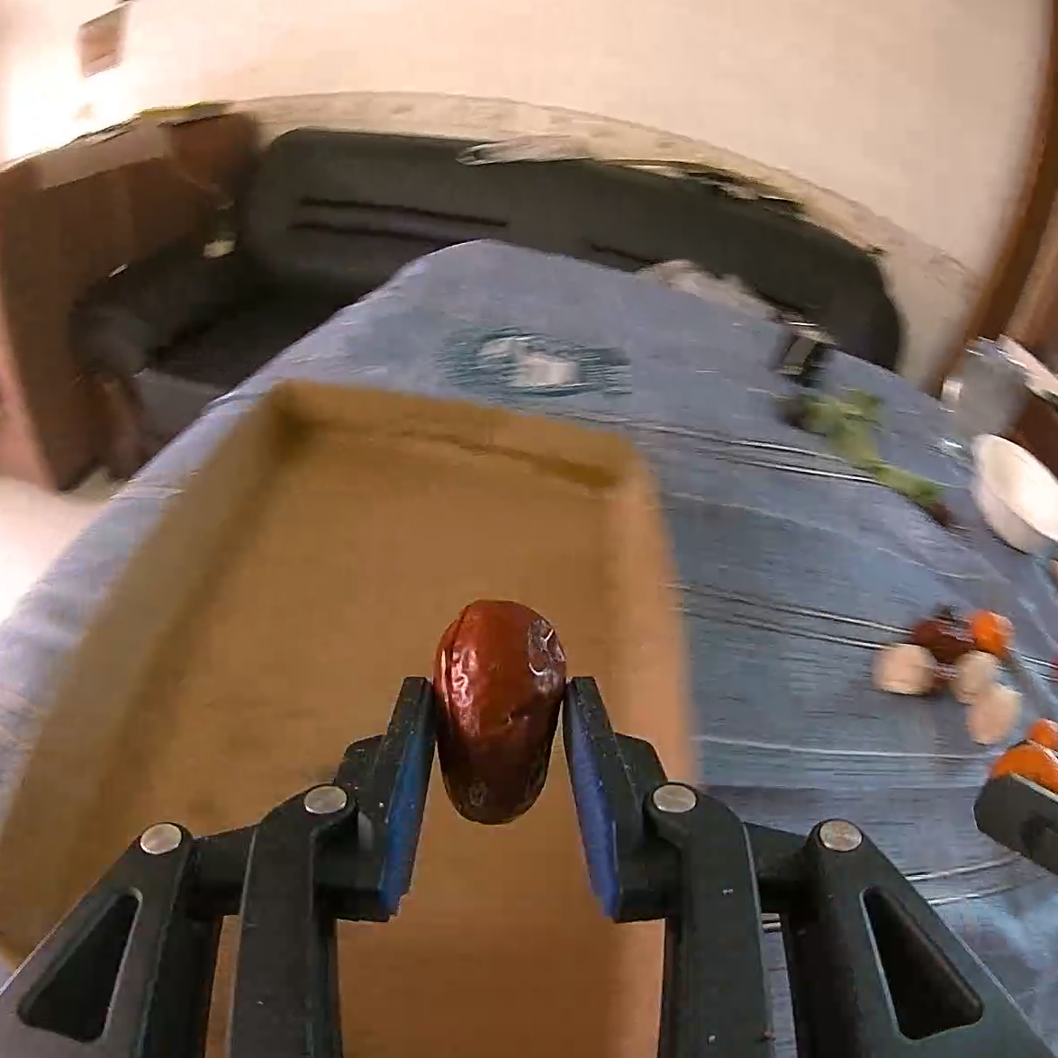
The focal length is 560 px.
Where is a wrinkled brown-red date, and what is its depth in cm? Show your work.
Location: (501, 717)
Opposite edges: (434, 700), (558, 724)
Size in the image = √((558 − 434)² + (724 − 700)²) = 126 px
Actual size ≈ 2.4 cm
Depth = focal length × actual size ÷ size in the image = 560 × 2.4 ÷ 126 = 10.7 cm
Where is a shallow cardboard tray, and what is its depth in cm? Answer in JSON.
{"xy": [214, 610], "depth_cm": 20.9}
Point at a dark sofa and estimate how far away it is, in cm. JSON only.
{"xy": [502, 203], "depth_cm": 114.8}
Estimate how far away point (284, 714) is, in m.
0.184
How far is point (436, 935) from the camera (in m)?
0.139
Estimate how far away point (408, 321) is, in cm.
42.9
